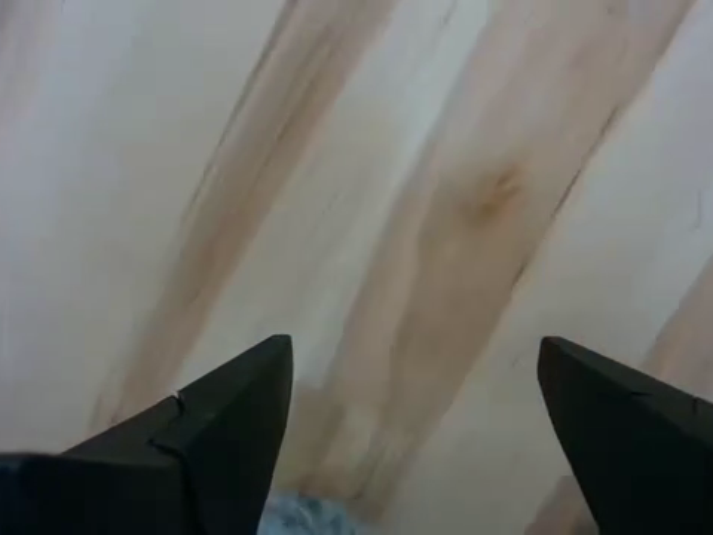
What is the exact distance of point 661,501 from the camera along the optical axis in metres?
0.066

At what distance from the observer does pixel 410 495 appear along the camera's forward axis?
15.9cm

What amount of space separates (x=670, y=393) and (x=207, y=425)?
71mm

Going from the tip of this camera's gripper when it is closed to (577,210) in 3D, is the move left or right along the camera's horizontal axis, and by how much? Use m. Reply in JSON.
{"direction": "right", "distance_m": 0.051}

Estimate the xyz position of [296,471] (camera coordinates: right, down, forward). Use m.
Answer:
(-0.019, 0.065, 0.152)

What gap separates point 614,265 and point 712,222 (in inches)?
1.36

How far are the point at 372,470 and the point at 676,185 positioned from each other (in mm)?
130

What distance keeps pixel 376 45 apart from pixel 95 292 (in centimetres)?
9.9

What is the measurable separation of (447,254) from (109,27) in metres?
0.103

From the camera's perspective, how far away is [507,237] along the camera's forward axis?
0.140 m

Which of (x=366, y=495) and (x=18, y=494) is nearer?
(x=18, y=494)

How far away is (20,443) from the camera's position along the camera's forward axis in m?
0.139

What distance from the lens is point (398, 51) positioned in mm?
124

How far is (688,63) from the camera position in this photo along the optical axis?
0.133m

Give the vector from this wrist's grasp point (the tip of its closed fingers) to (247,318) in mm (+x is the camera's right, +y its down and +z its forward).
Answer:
(-45, -6, 28)

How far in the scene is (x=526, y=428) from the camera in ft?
0.516

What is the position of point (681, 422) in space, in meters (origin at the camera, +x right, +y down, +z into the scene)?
(0.045, 0.021, 0.064)

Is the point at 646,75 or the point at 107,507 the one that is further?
the point at 646,75

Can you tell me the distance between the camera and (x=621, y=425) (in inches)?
2.95

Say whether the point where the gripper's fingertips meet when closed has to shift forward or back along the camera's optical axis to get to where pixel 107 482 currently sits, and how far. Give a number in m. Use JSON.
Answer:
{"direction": "back", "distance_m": 0.063}

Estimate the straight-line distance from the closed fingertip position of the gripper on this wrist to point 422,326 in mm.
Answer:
35

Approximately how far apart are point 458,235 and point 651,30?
7.7cm

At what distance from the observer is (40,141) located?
0.120 meters

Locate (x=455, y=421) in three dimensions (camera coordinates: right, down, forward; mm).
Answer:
(32, 50, 153)

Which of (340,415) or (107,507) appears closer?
(107,507)
